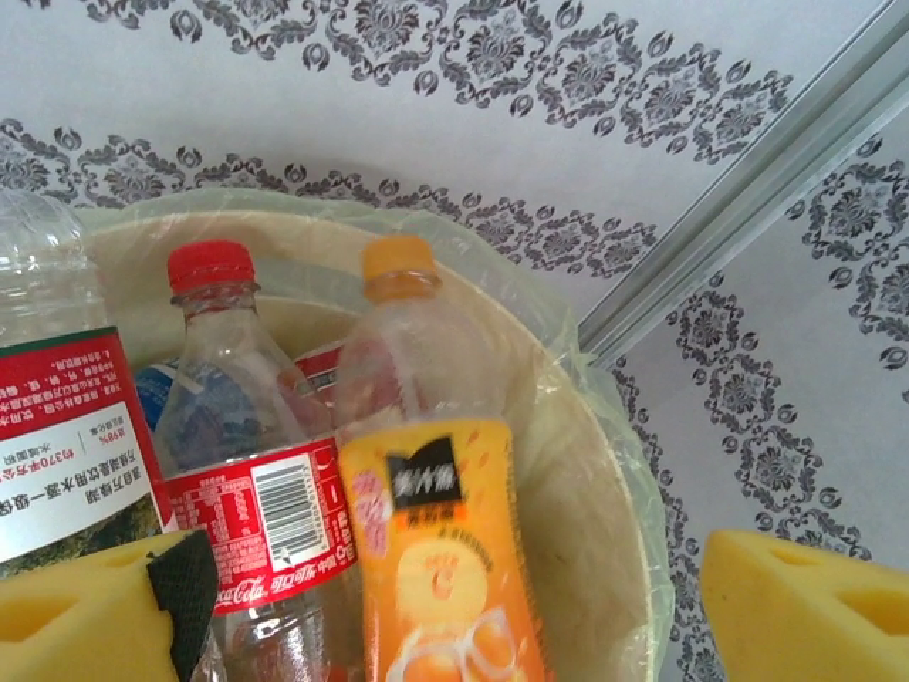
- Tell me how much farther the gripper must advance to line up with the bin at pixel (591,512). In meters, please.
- 0.114 meters
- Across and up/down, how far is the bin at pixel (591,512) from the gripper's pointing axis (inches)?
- Right by 2.3 inches, down by 3.7 inches
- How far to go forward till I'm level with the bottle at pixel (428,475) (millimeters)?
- 73 millimeters
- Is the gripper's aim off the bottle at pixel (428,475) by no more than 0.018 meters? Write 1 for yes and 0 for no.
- 0
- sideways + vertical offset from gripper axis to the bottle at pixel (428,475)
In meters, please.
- Left by 0.009 meters, down by 0.041 meters
